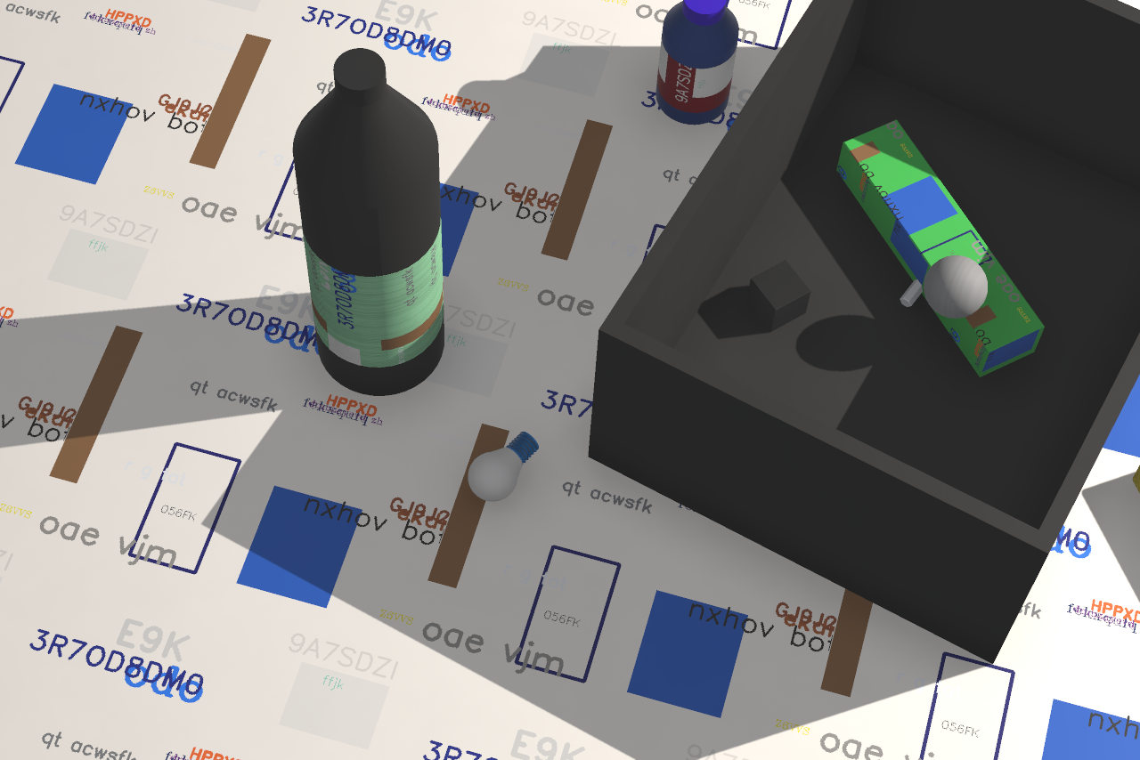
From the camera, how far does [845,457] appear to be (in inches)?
54.32

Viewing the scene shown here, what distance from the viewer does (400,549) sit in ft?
4.990

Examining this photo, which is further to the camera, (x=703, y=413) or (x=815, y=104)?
(x=815, y=104)

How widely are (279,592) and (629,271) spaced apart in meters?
0.340

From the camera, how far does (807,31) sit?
152.7 centimetres

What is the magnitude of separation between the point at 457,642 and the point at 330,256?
0.866 feet

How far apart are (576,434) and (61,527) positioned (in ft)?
1.140

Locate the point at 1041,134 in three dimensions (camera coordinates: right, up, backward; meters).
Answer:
(0.343, 0.178, -1.680)

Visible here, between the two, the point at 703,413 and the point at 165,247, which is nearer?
the point at 703,413

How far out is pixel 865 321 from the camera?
161.4cm

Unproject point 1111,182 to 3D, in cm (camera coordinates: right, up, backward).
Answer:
(39.3, 14.3, -167.8)

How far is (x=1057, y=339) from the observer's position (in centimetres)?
161.2

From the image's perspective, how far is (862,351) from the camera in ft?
5.258

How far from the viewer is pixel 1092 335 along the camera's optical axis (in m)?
1.614

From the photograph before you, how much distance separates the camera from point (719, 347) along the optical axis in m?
1.600

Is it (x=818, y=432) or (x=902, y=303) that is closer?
(x=818, y=432)

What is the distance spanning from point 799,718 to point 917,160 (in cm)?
41.9

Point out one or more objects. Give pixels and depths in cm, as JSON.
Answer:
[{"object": "ball", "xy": [956, 287], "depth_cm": 154.2}]
